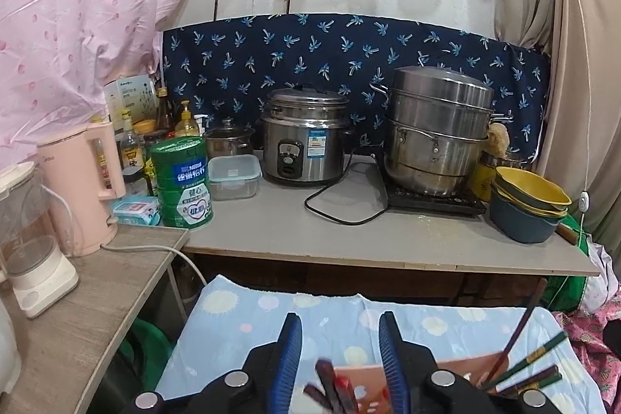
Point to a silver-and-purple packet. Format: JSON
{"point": null}
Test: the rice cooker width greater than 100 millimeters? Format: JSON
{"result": true}
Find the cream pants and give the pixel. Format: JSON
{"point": null}
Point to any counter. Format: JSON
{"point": [389, 241]}
